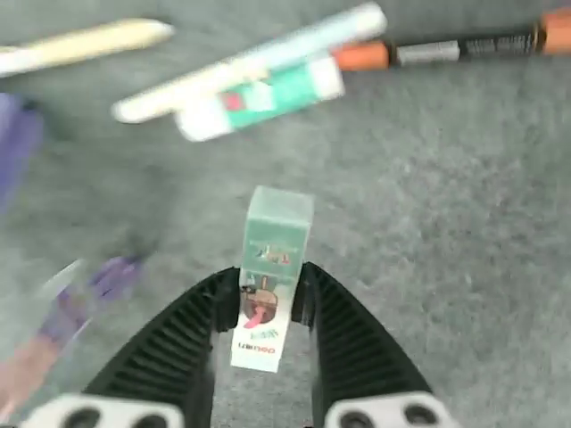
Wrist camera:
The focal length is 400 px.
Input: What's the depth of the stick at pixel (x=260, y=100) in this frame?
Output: 7.9 inches.
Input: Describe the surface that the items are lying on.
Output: The items are on a mottled grey surface.
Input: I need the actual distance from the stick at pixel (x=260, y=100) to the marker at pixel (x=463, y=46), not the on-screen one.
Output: 4.2 inches.
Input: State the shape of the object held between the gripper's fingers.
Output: It is a small, elongated rectangular block.
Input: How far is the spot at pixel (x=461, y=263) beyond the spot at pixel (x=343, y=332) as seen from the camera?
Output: 5.5 inches.
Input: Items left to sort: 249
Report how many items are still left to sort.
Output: There are 249 items left to sort.
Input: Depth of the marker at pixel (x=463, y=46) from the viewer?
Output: 8.0 inches.
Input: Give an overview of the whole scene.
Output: A black two-fingered gripper holds a small block with a pale green end and a printed white part above a grey surface. Several slender items lie near the top, including a green and white tube and a black and orange pen-like item. Blurry purple objects are visible on the left.
